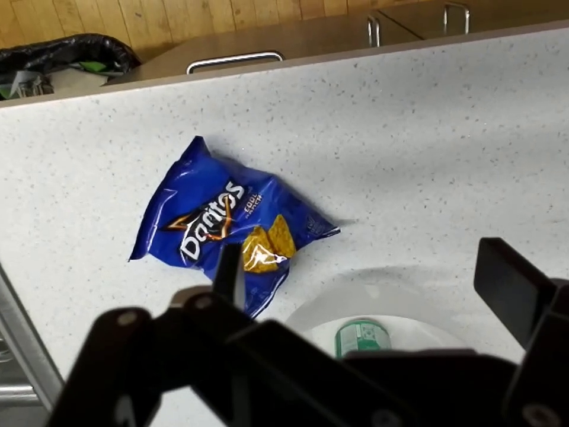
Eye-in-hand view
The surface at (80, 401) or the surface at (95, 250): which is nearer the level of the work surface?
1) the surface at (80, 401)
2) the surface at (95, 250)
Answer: 2
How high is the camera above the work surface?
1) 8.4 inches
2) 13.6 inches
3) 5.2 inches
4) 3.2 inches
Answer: 2
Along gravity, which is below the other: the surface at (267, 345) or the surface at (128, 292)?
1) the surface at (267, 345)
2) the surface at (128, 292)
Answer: 2
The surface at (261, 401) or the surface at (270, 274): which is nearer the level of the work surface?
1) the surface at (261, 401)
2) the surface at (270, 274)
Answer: 2
